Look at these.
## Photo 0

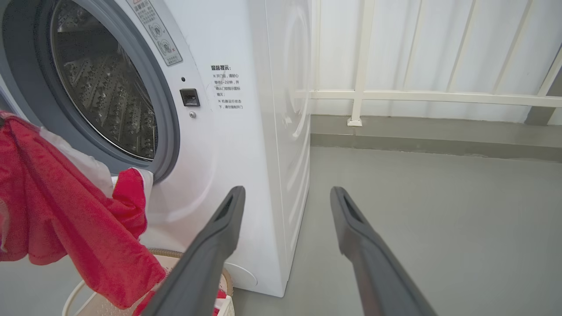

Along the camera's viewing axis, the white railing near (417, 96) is 94.9 centimetres out.
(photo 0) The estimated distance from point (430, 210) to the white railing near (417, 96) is 53.9 centimetres.
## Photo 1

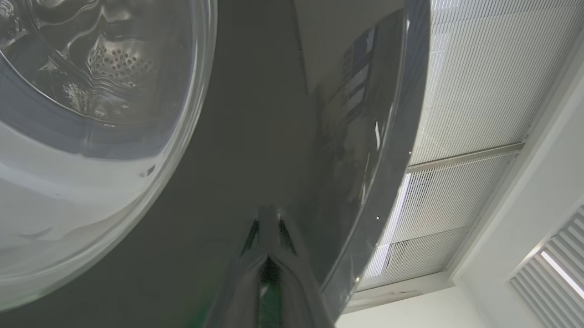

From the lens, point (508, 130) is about 159.2 centimetres away.
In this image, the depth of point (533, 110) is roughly 152.5 centimetres.
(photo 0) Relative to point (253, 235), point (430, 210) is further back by 32.5 centimetres.
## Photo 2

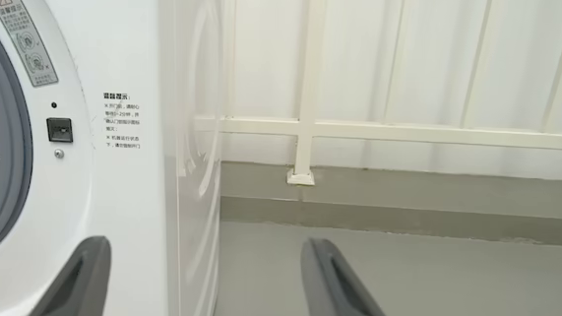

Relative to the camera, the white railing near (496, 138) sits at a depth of 127.5 centimetres.
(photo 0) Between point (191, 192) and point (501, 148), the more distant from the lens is point (501, 148).
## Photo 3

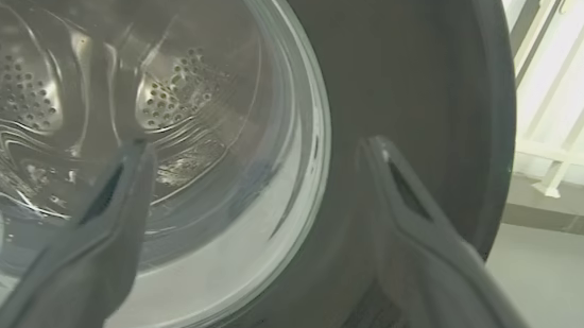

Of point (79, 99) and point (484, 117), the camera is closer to point (484, 117).
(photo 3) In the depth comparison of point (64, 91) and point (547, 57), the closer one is point (64, 91).
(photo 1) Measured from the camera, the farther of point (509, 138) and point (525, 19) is point (509, 138).
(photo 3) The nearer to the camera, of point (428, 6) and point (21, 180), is point (428, 6).
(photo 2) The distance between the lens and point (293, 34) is 121.5 centimetres.
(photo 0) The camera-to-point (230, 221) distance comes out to 7.5 centimetres.
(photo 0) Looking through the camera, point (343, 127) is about 104.1 centimetres away.
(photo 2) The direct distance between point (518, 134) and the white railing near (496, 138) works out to 4.9 centimetres.
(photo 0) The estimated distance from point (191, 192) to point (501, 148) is 125.9 centimetres.
